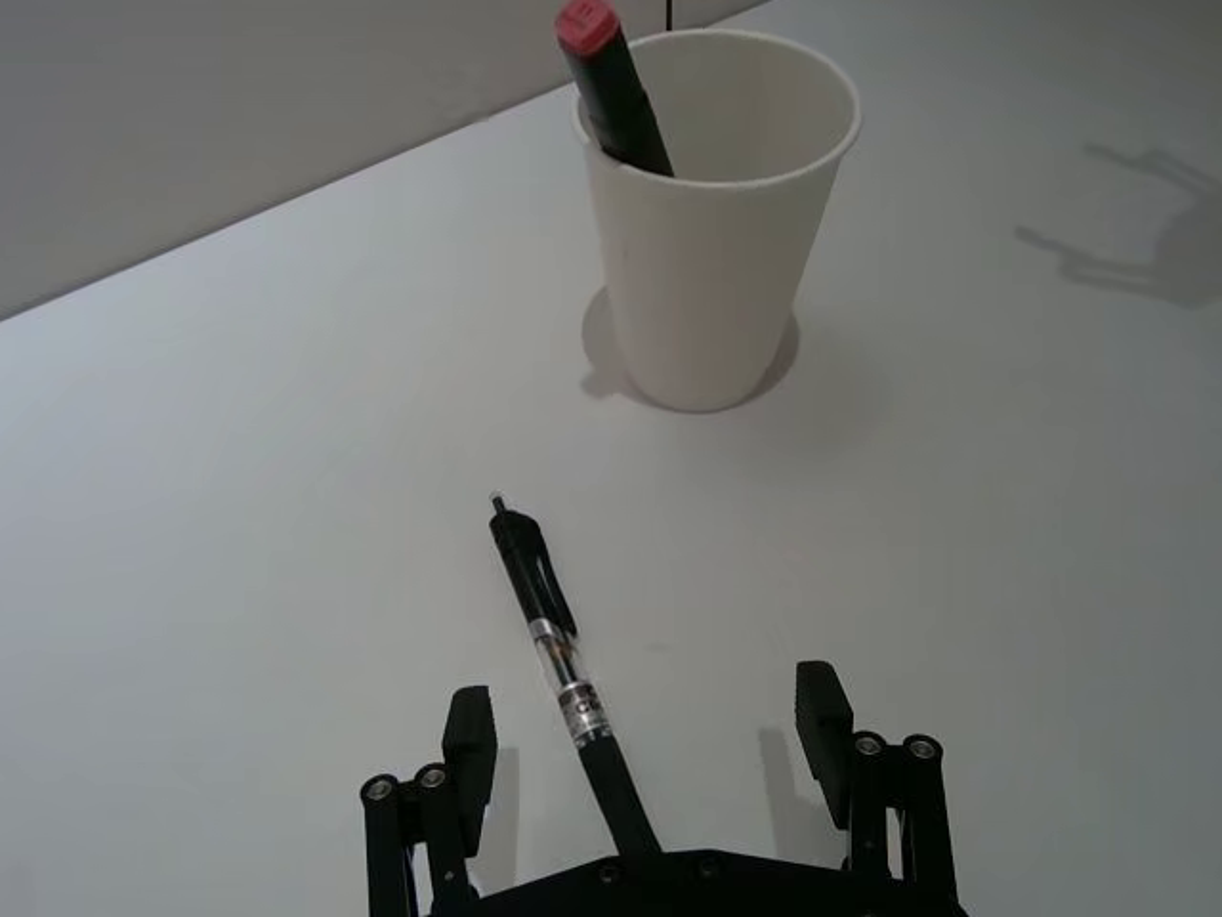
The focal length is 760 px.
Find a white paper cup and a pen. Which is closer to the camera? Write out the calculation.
White paper cup: at (707, 247), depth ≈ 22.6 cm
Pen: at (617, 106), depth ≈ 19.9 cm
Compare the depths: 19.9 < 22.6
Closer: pen
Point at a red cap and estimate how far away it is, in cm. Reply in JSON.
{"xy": [592, 27], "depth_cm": 18.0}
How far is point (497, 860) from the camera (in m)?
0.218
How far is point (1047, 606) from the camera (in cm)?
27.1
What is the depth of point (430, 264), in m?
0.359
